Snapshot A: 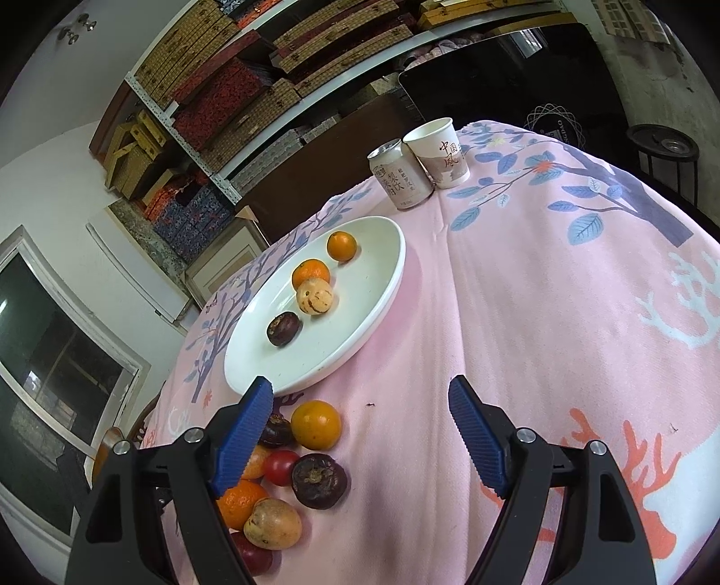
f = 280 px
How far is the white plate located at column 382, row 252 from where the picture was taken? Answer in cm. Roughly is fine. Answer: 31
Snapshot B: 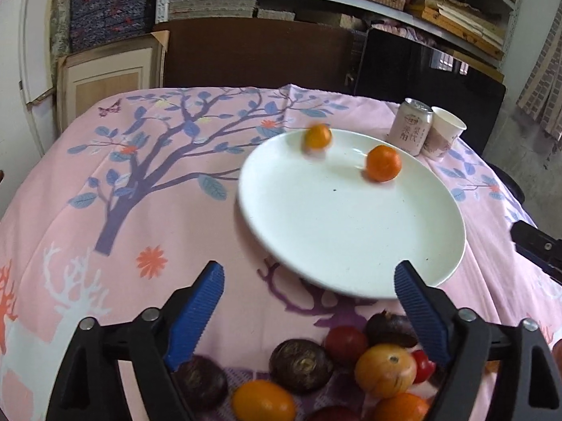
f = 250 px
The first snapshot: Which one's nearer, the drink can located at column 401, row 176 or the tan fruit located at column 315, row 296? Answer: tan fruit
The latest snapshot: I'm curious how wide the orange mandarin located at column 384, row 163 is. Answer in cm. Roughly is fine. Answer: 5
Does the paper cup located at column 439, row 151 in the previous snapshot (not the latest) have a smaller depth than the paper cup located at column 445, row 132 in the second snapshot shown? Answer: Yep.
